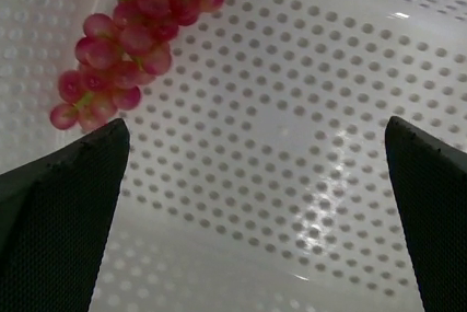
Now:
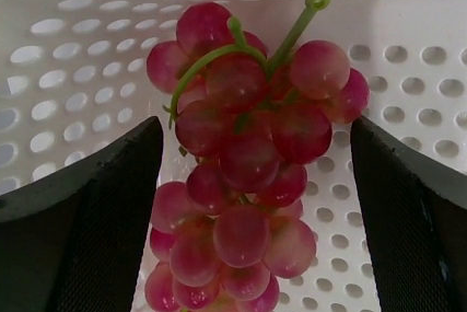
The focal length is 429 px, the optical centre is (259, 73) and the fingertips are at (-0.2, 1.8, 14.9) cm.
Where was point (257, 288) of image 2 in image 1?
[133, 80]
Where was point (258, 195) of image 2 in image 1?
[152, 24]
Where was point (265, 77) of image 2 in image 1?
out of view
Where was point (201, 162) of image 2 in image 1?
out of view
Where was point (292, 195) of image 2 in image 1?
[168, 36]
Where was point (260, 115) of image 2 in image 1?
out of view
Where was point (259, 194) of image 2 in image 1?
[153, 23]
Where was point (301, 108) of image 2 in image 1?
out of view
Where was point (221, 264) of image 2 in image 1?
[117, 60]
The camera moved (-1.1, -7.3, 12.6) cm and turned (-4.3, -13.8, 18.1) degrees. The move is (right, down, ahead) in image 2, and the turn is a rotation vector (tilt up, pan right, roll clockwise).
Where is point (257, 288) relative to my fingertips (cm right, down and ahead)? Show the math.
Same point in image 1: (133, 80)
Lens distortion: small
With the camera's turn undone = (133, 80) rotated by (4.3, 13.8, -18.1) degrees = (241, 70)
Parallax in y = 70 − 288 = -218 px
Pixels from centre = 70 − 73 = -3 px
Depth = (focal length × move down − pixels from centre × move ahead) / parallax = (429 × (-7.3) − (-3) × 12.6) / (-218) = (-3131.7 − (-37.8)) / (-218) = -3093.9 / (-218) = 14.2 cm
Right of the camera = (x − centre x) × depth / focal length = (257 − 259) × 14.2 / 429 = -0.1 cm
Down from the camera = (y − centre y) × depth / focal length = (288 − 73) × 14.2 / 429 = 7.1 cm
From the fingertips = (right, down, depth) − fingertips = (-0.1, 7.1, 14.2) − (-0.2, 1.8, 14.9) = (0.1, 5.3, -0.7) cm
Between the fingers? no
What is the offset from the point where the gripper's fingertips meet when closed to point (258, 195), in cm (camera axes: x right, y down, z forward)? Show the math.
Same point in image 1: (152, 24)
Lens distortion: small
With the camera's turn undone = (152, 24) rotated by (4.3, 13.8, -18.1) degrees = (241, 13)
Parallax in y = 13 − 195 = -182 px
Pixels from centre = 13 − 73 = -60 px
Depth = (focal length × move down − pixels from centre × move ahead) / parallax = (429 × (-7.3) − (-60) × 12.6) / (-182) = (-3131.7 − (-756)) / (-182) = -2375.7 / (-182) = 13.1 cm
Right of the camera = (x − centre x) × depth / focal length = (258 − 259) × 13.1 / 429 = 0.0 cm
Down from the camera = (y − centre y) × depth / focal length = (195 − 73) × 13.1 / 429 = 3.7 cm
From the fingertips = (right, down, depth) − fingertips = (0.0, 3.7, 13.1) − (-0.2, 1.8, 14.9) = (0.2, 1.9, -1.8) cm
Between the fingers? maybe
